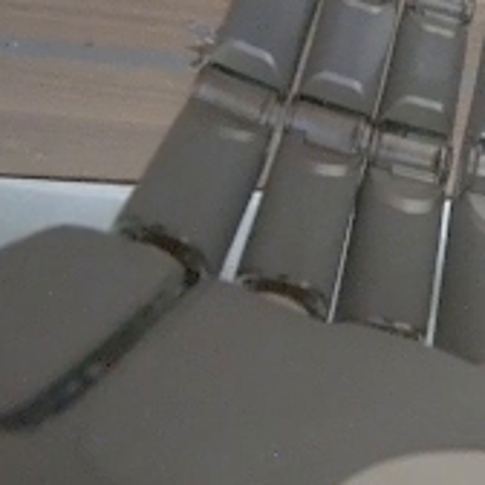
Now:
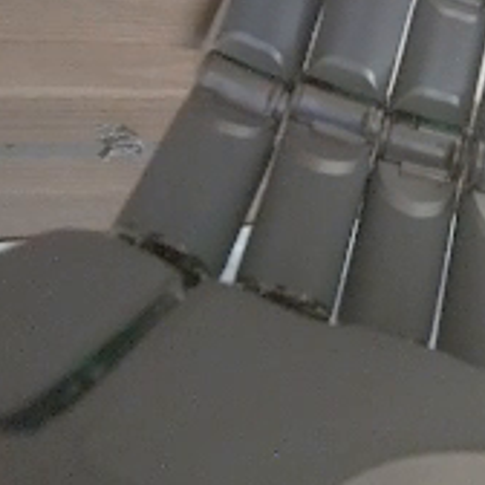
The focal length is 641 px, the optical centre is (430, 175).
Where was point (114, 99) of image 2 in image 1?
out of view
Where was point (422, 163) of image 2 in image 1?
moved
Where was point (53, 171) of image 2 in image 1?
[141, 92]
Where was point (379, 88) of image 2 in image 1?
moved
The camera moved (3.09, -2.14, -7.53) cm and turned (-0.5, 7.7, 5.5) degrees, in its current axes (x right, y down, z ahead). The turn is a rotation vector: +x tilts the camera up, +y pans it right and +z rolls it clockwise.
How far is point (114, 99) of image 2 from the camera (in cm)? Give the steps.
Match in image 1: out of view, so can't triangulate
Depth by eye ≈ 26.7 cm
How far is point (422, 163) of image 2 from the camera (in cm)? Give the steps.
Match in image 1: it moved, so can't triangulate
Depth by eye ≈ 10.7 cm
